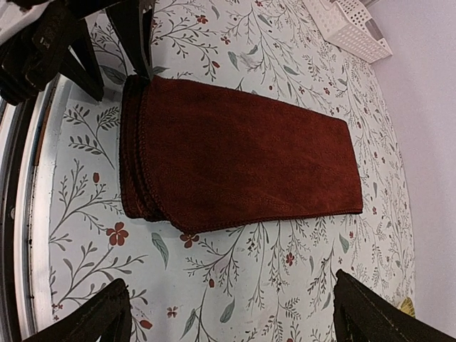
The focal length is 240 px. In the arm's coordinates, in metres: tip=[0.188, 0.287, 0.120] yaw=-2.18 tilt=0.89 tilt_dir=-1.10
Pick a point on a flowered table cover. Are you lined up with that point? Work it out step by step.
Flowered table cover: at (254, 281)
Where the gripper would land if lowered vertically: (163, 269)
Offset right in the image ≈ 0.094 m
Offset up in the image ≈ -0.017 m
Image right, in the arm's axes = (cos(yaw), sin(yaw)) = (cos(-2.18), sin(-2.18)) = (-0.572, -0.820)
Image up, in the arm's axes = (-sin(yaw), cos(yaw)) = (0.820, -0.572)
Move = offset right × image right + offset up × image up = 0.094 × (-0.572, -0.820) + (-0.017) × (0.820, -0.572) = (-0.068, -0.067) m
Target = tip + move = (0.188, 0.287) + (-0.068, -0.067) = (0.120, 0.220) m
Distance to move = √((-0.068)² + (-0.067)²) = 0.095 m
Lined up (within 0.02 m)? 0.095 ≥ 0.02, so no
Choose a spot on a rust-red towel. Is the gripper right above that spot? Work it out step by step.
Rust-red towel: at (216, 158)
Where the gripper would land if lowered vertically: (163, 269)
Offset right in the image ≈ 0.043 m
Offset up in the image ≈ 0.099 m
Image right, in the arm's axes = (cos(yaw), sin(yaw)) = (cos(-2.18), sin(-2.18)) = (-0.572, -0.820)
Image up, in the arm's axes = (-sin(yaw), cos(yaw)) = (0.820, -0.572)
Move = offset right × image right + offset up × image up = 0.043 × (-0.572, -0.820) + 0.099 × (0.820, -0.572) = (0.057, -0.092) m
Target = tip + move = (0.188, 0.287) + (0.057, -0.092) = (0.245, 0.195) m
Distance to move = √(0.057² + (-0.092)²) = 0.108 m
Lined up (within 0.02 m)? 0.108 ≥ 0.02, so no
